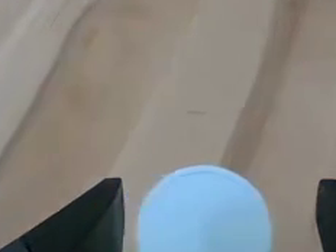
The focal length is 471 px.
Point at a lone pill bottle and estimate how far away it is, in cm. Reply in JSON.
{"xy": [205, 243], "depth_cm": 12.4}
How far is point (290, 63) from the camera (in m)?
0.235
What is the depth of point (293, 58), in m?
0.236
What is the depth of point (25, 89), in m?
0.237
